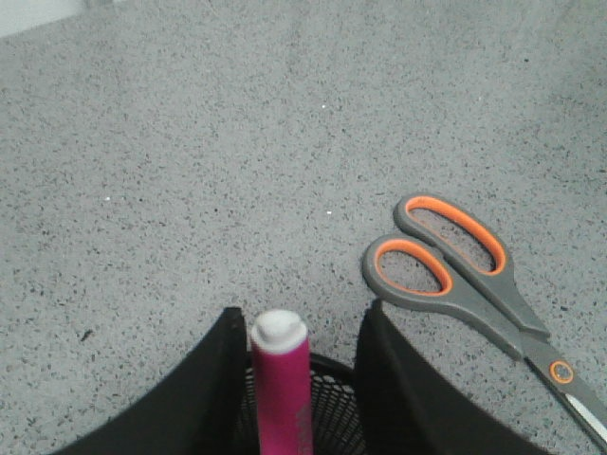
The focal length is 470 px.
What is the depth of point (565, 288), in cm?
27.0
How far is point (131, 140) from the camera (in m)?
0.317
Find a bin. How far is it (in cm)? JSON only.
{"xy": [332, 409], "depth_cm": 14.6}
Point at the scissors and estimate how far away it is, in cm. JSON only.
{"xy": [455, 275], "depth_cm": 25.8}
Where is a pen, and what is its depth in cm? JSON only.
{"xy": [282, 389], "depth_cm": 12.4}
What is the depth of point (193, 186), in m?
0.297
